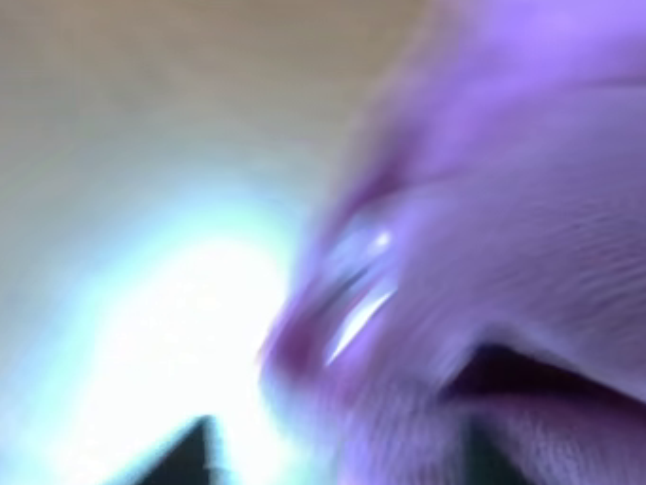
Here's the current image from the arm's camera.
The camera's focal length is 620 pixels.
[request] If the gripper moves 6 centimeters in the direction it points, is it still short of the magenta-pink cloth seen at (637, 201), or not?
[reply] yes
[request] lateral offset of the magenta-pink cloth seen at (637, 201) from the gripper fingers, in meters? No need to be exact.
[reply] 0.10 meters to the right
